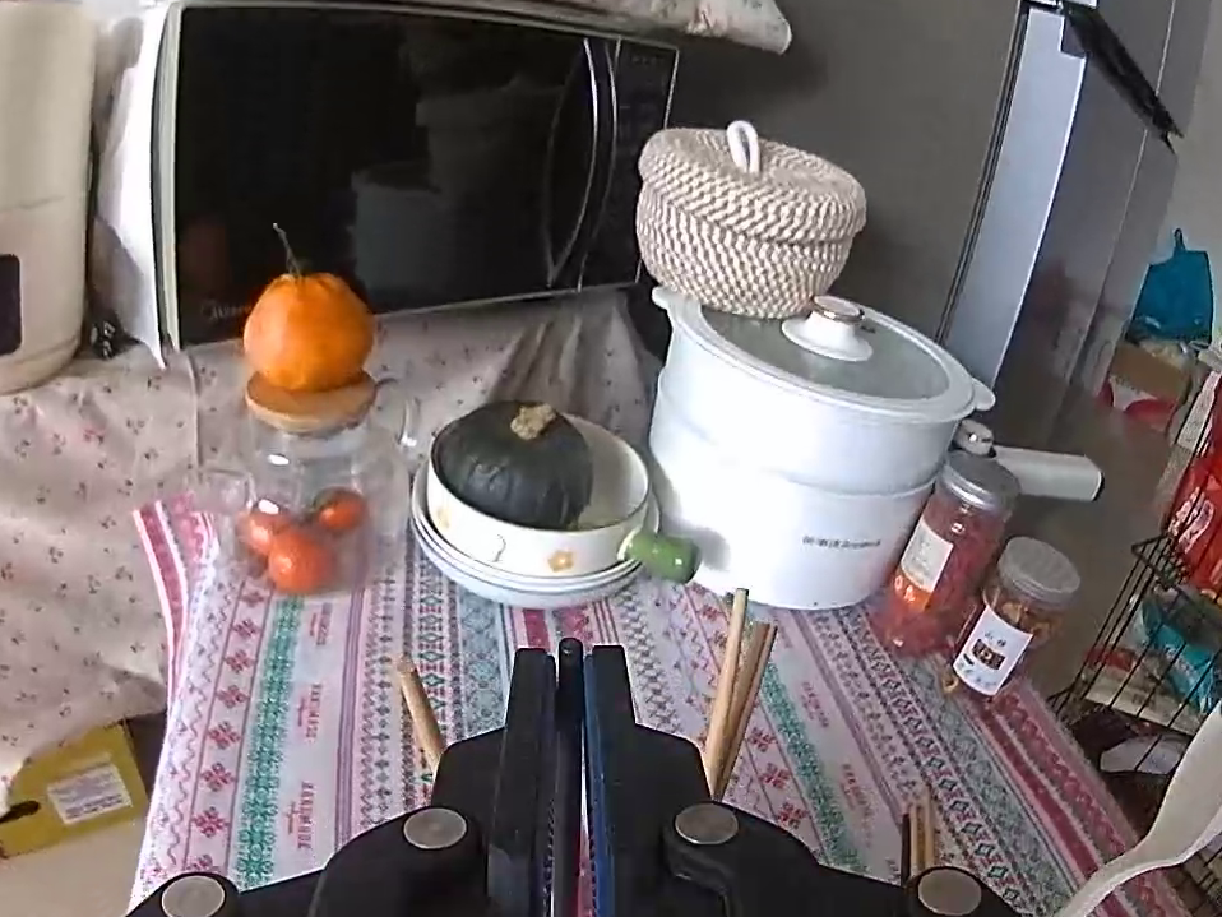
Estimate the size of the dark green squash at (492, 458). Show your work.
True span ≈ 10.7 cm
Endpoints: (434, 449), (592, 475)
Span in the image = √((592 - 434)² + (475 - 449)²) = 160 px
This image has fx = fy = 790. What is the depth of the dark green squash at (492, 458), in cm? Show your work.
Depth = focal length · true span / span in the image = 790 · 10.7 / 160 = 52.8 cm
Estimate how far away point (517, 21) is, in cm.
54.9
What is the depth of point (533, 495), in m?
0.498
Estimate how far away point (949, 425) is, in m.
0.494
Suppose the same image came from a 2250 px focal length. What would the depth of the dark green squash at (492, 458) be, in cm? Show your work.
Depth = focal length · true span / span in the image = 2250 · 10.7 / 160 = 150.5 cm
